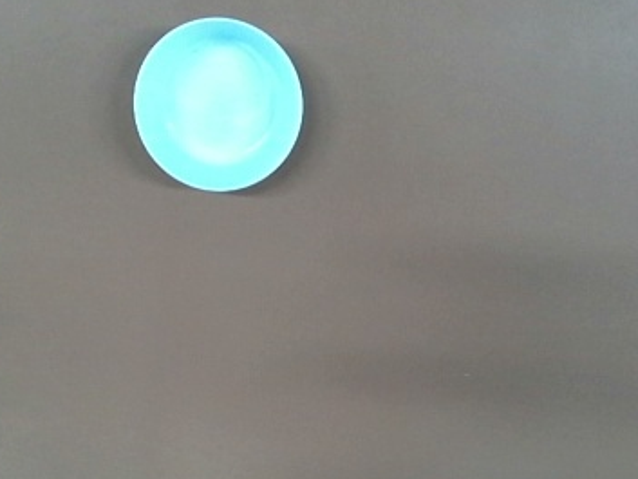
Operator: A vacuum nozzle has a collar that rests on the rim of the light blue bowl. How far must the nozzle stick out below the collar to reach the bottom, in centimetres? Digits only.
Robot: 2.3
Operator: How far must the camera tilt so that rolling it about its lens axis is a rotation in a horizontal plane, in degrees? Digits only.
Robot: 15
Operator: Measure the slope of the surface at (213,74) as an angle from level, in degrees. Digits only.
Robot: 4
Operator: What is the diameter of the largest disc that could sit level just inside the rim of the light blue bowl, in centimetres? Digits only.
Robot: 11.4
